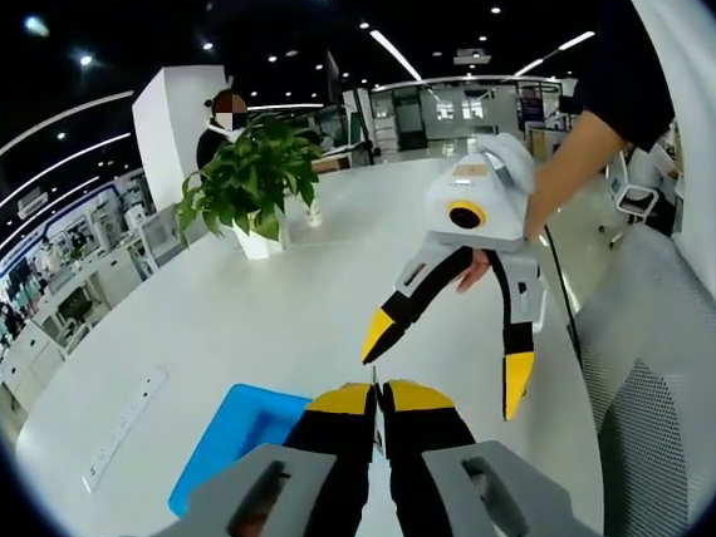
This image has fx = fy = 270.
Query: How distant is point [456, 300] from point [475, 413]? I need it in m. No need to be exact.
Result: 0.18 m
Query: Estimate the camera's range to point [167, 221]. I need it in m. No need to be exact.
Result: 1.98 m
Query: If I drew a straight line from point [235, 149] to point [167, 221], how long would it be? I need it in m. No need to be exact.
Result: 2.08 m
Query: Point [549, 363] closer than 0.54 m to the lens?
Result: yes
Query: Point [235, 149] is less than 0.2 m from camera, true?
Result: no
